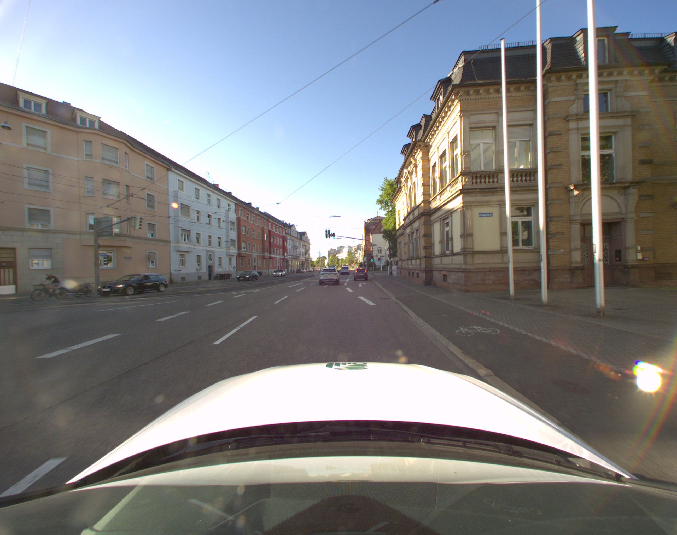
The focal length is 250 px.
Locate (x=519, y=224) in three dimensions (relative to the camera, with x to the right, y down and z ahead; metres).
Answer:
(8.82, -2.05, 12.70)

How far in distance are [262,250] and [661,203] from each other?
6335 cm

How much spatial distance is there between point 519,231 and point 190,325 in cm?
1456

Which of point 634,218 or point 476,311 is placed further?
point 634,218

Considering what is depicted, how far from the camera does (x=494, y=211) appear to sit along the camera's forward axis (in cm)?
1264

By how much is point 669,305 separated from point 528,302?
3495 mm

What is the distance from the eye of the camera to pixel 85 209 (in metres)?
23.6

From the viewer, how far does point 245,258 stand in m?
54.4

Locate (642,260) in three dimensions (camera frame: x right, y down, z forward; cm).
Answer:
(1378, -27, 1167)

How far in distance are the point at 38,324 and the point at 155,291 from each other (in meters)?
13.0

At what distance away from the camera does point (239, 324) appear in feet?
22.0

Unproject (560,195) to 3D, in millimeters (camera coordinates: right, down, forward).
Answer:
(10182, -3284, 11879)

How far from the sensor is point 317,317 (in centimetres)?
754

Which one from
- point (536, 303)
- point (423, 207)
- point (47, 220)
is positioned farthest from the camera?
point (47, 220)

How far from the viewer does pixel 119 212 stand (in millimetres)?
25315

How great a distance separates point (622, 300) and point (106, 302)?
21.0m

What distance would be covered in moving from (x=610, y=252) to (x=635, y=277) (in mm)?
1419

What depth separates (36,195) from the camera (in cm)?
2149

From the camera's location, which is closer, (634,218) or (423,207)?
(634,218)

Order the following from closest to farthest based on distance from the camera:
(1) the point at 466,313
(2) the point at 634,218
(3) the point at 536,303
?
(1) the point at 466,313
(3) the point at 536,303
(2) the point at 634,218

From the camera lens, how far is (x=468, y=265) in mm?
12628

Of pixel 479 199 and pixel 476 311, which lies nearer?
pixel 476 311

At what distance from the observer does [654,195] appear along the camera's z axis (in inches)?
477
